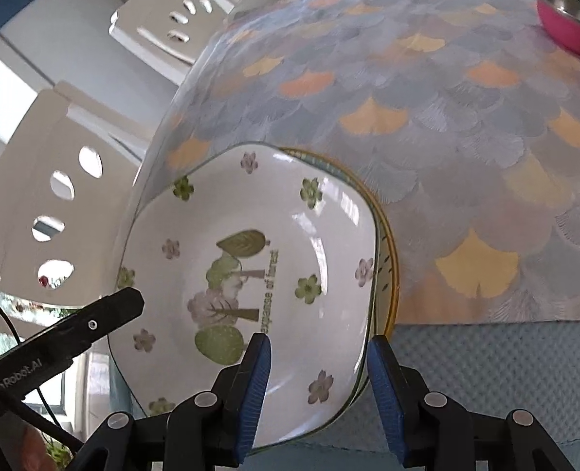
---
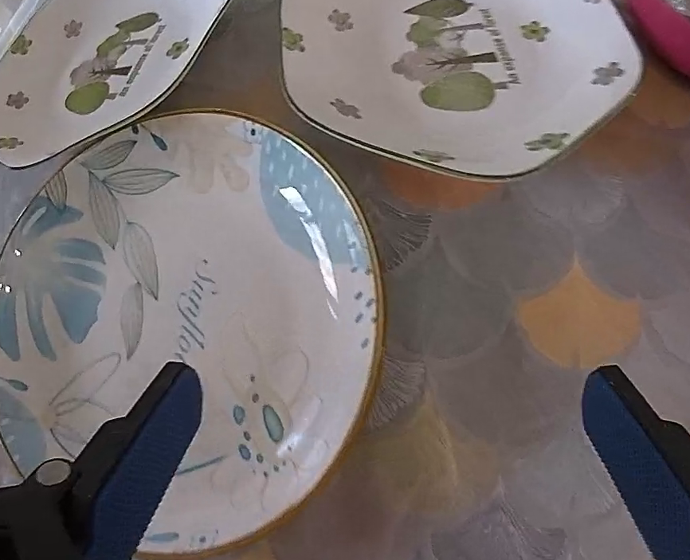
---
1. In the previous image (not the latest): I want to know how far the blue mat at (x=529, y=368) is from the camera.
12.2 cm
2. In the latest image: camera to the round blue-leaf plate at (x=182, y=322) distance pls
21.7 cm
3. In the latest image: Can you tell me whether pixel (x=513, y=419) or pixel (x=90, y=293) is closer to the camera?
pixel (x=513, y=419)
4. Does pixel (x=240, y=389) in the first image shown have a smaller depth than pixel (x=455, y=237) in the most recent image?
yes
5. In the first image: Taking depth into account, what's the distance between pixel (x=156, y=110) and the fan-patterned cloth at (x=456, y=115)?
113.6 cm
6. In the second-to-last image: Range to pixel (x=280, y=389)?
13.7 cm
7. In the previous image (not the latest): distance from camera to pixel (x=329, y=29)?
32.7 cm
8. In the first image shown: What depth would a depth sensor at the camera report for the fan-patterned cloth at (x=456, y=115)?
20.7 cm
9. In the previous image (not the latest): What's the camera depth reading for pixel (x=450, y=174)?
18.9 cm
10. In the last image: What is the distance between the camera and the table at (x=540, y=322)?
19.7 cm
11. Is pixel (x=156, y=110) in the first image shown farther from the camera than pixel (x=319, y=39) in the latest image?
yes
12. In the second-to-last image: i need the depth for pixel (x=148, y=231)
20.7 cm
